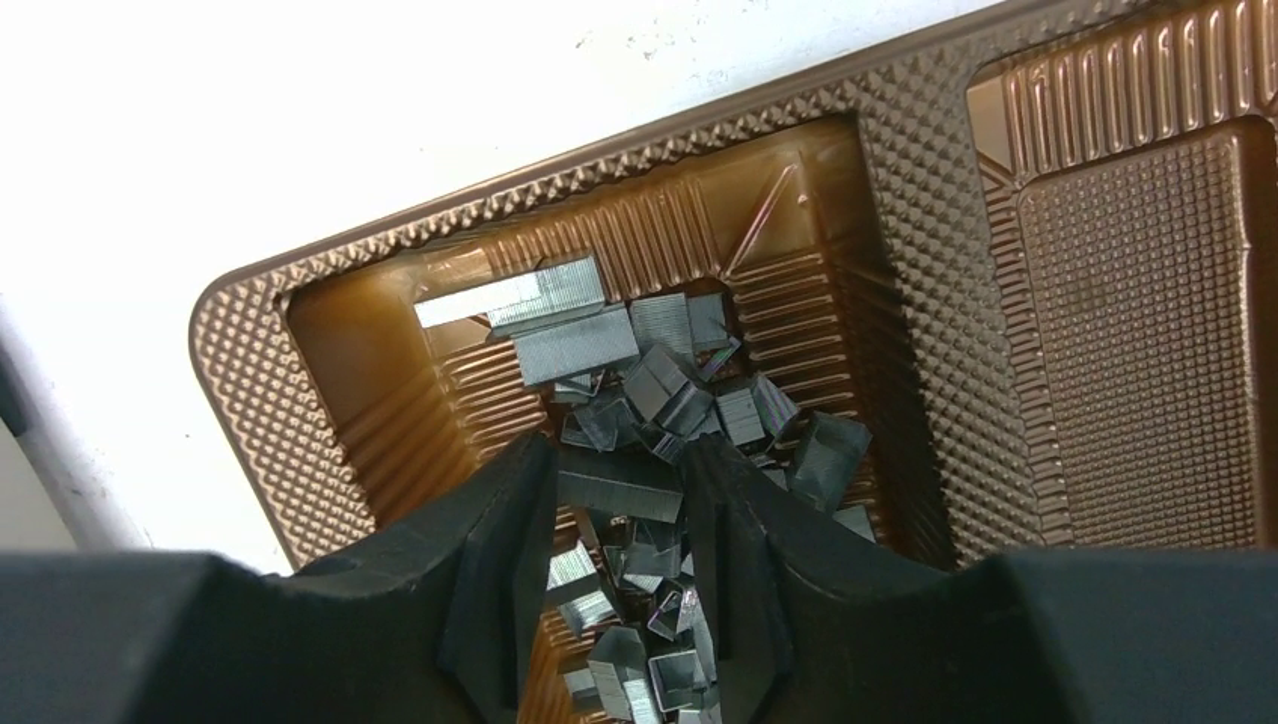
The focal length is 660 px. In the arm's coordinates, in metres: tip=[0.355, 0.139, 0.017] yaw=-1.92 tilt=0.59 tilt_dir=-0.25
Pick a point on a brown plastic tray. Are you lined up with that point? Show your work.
Brown plastic tray: pixel (969, 210)
Going straight down, the gripper lands at: (621, 440)
Error right in the picture ≈ 0.055 m
Error up in the picture ≈ 0.054 m
Picture right, in the arm's axes = (cos(yaw), sin(yaw)) = (cos(-1.92), sin(-1.92)) = (-0.342, -0.940)
Picture up, in the arm's axes = (-sin(yaw), cos(yaw)) = (0.940, -0.342)
Move = error right × picture right + error up × picture up = 0.055 × (-0.342, -0.940) + 0.054 × (0.940, -0.342) = (0.032, -0.070) m
New position = tip + move = (0.355, 0.139) + (0.032, -0.070) = (0.387, 0.069) m
Length of the move = √(0.032² + (-0.070)²) = 0.077 m
Lined up (within 0.02 m)? 0.077 ≥ 0.02, so no
